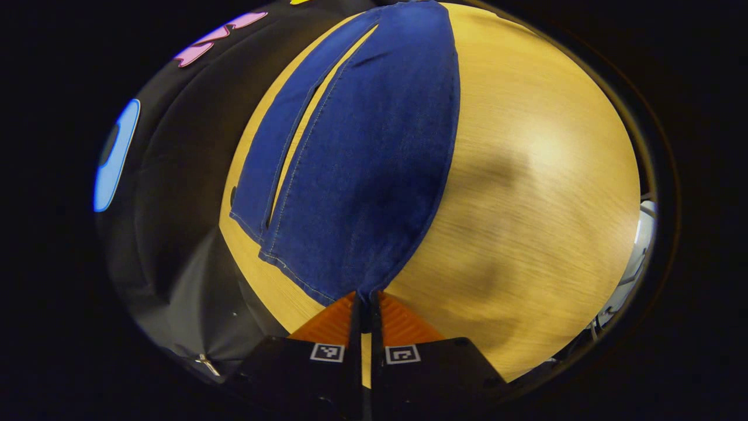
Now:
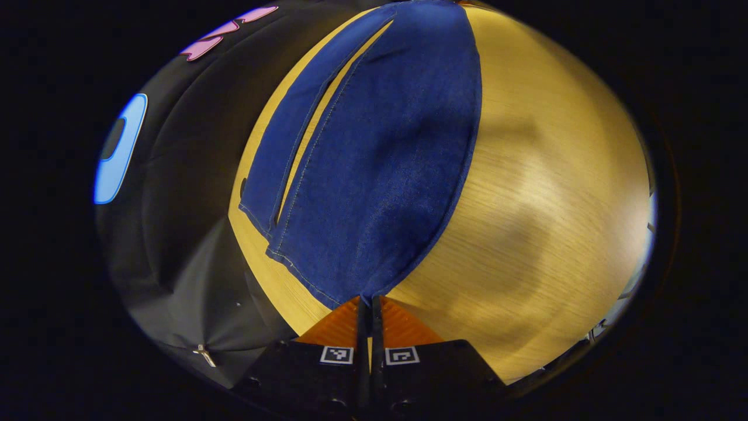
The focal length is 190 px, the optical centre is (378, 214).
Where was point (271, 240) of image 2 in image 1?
[263, 243]
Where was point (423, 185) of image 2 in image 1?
[411, 174]
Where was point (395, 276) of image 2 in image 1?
[392, 267]
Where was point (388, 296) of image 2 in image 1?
[386, 291]
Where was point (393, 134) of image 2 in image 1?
[379, 130]
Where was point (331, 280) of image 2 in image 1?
[325, 278]
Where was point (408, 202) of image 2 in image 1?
[397, 191]
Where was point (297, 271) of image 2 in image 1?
[290, 271]
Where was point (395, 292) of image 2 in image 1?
[394, 286]
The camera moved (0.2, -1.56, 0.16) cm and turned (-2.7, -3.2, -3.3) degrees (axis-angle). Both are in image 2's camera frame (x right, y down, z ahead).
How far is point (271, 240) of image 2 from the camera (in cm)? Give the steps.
In image 1: (263, 243)
Lens distortion: too large to triangulate
Depth ≈ 25.6 cm
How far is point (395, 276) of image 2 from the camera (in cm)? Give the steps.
In image 1: (392, 267)
Lens distortion: too large to triangulate
Depth ≈ 14.5 cm
